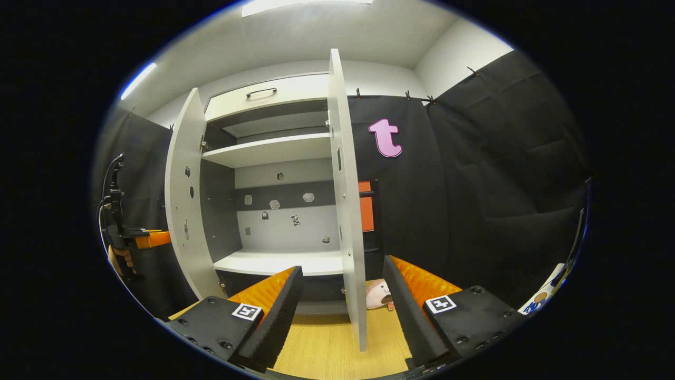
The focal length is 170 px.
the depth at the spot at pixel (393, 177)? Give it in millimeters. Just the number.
993

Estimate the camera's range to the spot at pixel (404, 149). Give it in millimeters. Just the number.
1007

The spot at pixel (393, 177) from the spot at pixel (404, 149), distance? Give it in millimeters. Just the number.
236

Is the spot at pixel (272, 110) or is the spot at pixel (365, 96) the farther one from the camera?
spot at pixel (365, 96)

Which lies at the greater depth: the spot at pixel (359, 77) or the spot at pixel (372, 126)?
spot at pixel (359, 77)

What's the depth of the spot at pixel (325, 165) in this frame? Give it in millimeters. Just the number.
815

